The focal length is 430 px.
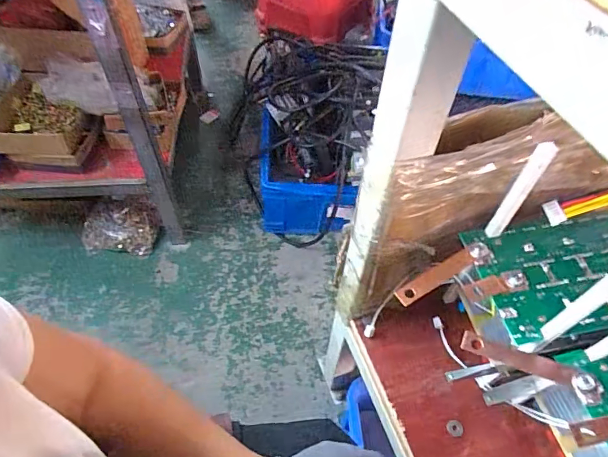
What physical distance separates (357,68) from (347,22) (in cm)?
85.0

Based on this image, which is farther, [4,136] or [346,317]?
[4,136]

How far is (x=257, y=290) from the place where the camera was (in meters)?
1.117

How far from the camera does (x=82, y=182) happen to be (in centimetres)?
98.9

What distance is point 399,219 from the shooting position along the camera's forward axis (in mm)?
408

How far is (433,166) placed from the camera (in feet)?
1.185

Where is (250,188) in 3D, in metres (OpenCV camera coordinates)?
(-0.169, -0.125, 1.345)

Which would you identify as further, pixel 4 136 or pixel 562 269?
pixel 4 136

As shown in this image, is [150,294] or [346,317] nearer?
[346,317]

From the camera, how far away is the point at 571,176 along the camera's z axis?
489 mm

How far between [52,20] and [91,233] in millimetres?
533

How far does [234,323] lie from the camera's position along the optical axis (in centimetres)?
107.1

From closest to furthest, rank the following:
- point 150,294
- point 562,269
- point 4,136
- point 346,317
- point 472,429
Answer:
point 562,269 → point 472,429 → point 346,317 → point 4,136 → point 150,294

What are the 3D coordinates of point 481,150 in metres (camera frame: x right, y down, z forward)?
(0.152, -0.067, 0.369)

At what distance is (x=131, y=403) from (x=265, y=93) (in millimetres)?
979

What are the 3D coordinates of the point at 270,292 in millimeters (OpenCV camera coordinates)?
(-87, 165, 1116)

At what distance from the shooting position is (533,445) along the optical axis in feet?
1.606

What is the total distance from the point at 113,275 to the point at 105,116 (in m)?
0.428

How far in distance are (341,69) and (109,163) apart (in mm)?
619

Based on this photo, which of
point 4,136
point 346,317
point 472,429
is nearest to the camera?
point 472,429

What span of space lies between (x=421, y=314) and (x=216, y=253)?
2.395 ft

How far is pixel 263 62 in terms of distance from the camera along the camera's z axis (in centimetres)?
144.0

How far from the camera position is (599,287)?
0.336 metres
